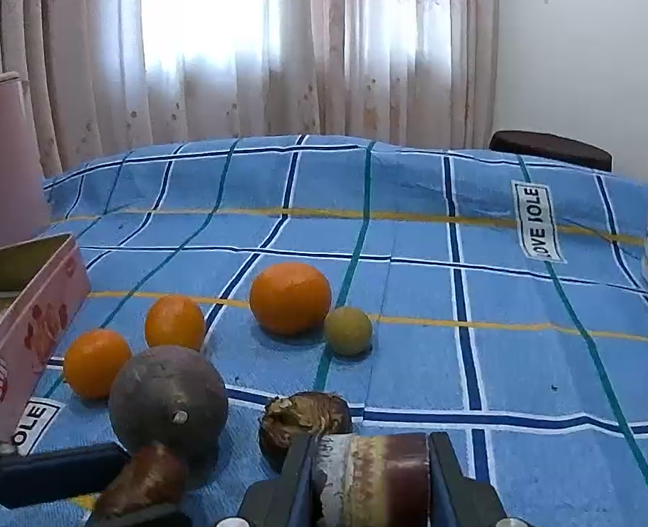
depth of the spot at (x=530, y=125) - 89 inches
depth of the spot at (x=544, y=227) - 14 inches
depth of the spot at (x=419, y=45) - 74 inches
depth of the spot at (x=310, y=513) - 4 inches
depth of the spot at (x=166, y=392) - 6 inches
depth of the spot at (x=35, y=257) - 12 inches
